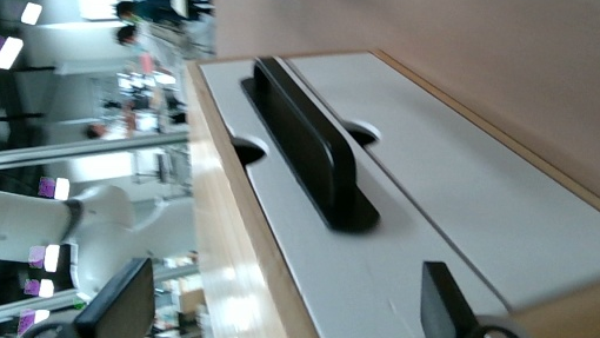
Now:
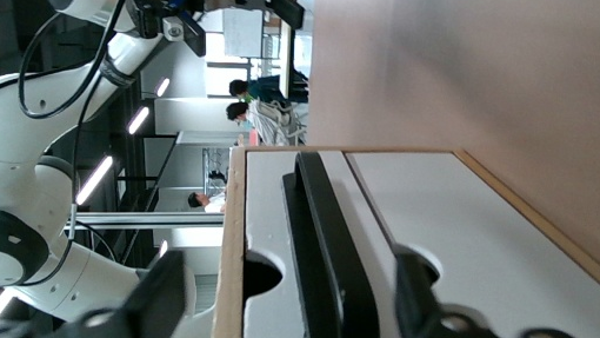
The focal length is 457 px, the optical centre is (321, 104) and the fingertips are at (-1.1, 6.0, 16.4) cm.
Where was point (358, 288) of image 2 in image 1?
[339, 142]
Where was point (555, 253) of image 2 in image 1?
[453, 115]
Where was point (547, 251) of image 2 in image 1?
[448, 114]
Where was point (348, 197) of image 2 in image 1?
[301, 90]
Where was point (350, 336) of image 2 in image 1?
[338, 173]
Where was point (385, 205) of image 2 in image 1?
[327, 95]
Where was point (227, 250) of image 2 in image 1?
[216, 138]
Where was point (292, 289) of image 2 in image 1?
[278, 158]
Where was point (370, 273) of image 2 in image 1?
[342, 134]
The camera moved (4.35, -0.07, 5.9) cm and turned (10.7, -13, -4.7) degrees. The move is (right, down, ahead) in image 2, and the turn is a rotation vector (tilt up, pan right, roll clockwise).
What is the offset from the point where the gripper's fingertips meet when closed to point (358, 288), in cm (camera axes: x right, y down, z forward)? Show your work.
In image 1: (339, 142)
Lens distortion: small
Corrected for the turn = (339, 142) rotated by (-10.7, 13, 4.7) degrees = (441, 240)
Disparity in x = 441 - 358 = 83 px
Pixels from centre = 441 - 321 = 120 px
Depth = (focal length · move right - pixels from centre · move ahead) / disparity = (457 · 4.35 - 120 · 5.9) / 83 = (1987.95 - 708) / 83 = 1279.95 / 83 = 15.4 cm
Right of the camera = (x - centre x) · depth / focal length = (358 - 321) · 15.4 / 457 = 1.2 cm
Down from the camera = (y - centre y) · depth / focal length = (288 - 104) · 15.4 / 457 = 6.2 cm
From the fingertips = (right, down, depth) - fingertips = (1.2, 6.2, 15.4) - (-1.1, 6.0, 16.4) = (2.3, 0.2, -1.0) cm
Is that point where the fingertips would close? maybe
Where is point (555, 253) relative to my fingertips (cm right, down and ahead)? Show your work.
In image 1: (453, 115)
Lens distortion: small, but the shift is too small to rely on once the turn is undone
Estimated depth ≈ 24.3 cm
Right of the camera ≈ 12.6 cm
Down from the camera ≈ 8.0 cm
From the fingertips = (right, down, depth) - fingertips = (12.6, 8.0, 24.3) - (-1.1, 6.0, 16.4) = (13.7, 2.0, 7.9) cm
Is that point where the fingertips would close? no
